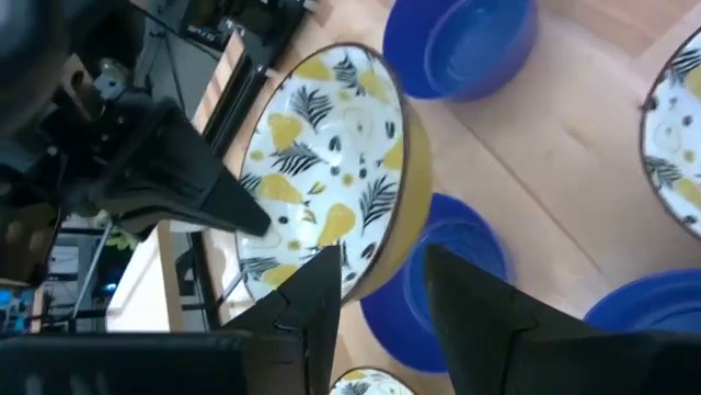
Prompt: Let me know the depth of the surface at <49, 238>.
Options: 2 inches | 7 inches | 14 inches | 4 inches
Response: 7 inches

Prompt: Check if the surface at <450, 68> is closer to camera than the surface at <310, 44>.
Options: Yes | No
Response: Yes

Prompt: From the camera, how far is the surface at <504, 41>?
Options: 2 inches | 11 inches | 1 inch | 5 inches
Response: 11 inches

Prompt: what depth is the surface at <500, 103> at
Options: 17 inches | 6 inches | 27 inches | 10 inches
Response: 10 inches

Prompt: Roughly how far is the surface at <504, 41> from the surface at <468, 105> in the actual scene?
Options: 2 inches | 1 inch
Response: 2 inches

